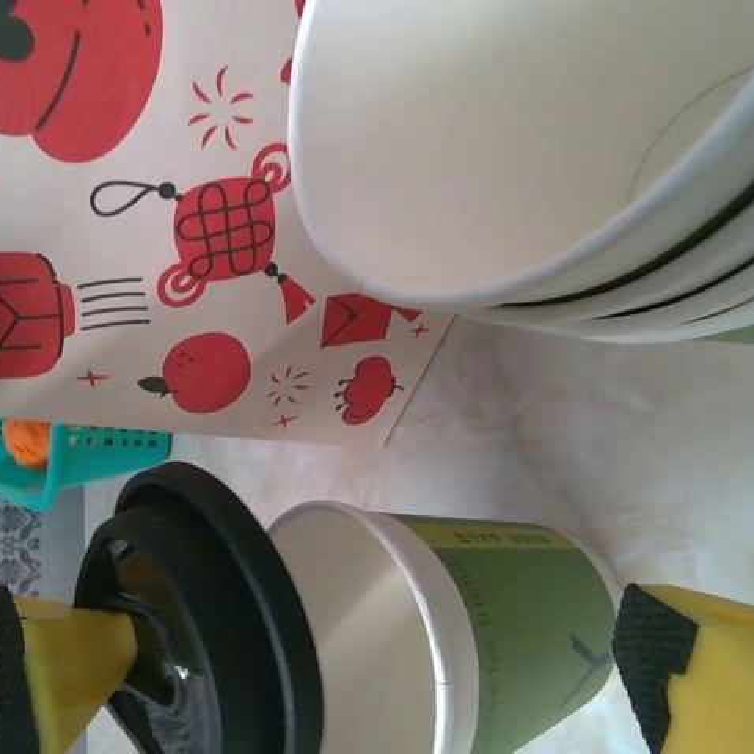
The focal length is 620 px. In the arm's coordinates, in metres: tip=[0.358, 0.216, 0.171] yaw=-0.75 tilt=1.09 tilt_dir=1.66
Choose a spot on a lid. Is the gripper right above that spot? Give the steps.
Lid: at (214, 613)
Going straight down, the gripper lands at: (750, 554)
Gap right in the picture ≈ -0.046 m
Gap up in the picture ≈ -0.006 m
Picture right, in the arm's axes = (cos(yaw), sin(yaw)) = (cos(-0.75), sin(-0.75)) = (0.732, -0.682)
Picture up, in the arm's axes = (-sin(yaw), cos(yaw)) = (0.682, 0.732)
Move = gap right × picture right + gap up × picture up = -0.046 × (0.732, -0.682) + (-0.006) × (0.682, 0.732) = (-0.038, 0.027) m
Target = tip + move = (0.358, 0.216) + (-0.038, 0.027) = (0.320, 0.243) m
Length of the move = √((-0.038)² + 0.027²) = 0.047 m
Lined up (within 0.02 m)? 0.047 ≥ 0.02, so no
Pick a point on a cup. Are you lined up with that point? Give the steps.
Cup: at (505, 629)
Going straight down, the gripper lands at: (750, 554)
Gap right in the picture ≈ -0.028 m
Gap up in the picture ≈ -0.015 m
Picture right, in the arm's axes = (cos(yaw), sin(yaw)) = (cos(-0.75), sin(-0.75)) = (0.732, -0.682)
Picture up, in the arm's axes = (-sin(yaw), cos(yaw)) = (0.682, 0.732)
Move = gap right × picture right + gap up × picture up = -0.028 × (0.732, -0.682) + (-0.015) × (0.682, 0.732) = (-0.031, 0.008) m
Target = tip + move = (0.358, 0.216) + (-0.031, 0.008) = (0.327, 0.224) m
Length of the move = √((-0.031)² + 0.008²) = 0.032 m
Lined up (within 0.02 m)? 0.032 ≥ 0.02, so no
